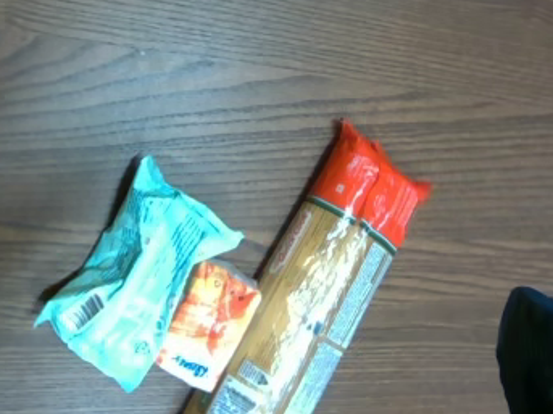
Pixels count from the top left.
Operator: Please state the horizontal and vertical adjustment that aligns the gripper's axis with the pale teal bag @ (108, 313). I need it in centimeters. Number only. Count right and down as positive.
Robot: [-6.5, 17.1]
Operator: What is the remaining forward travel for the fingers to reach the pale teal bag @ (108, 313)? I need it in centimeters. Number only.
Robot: 17.1
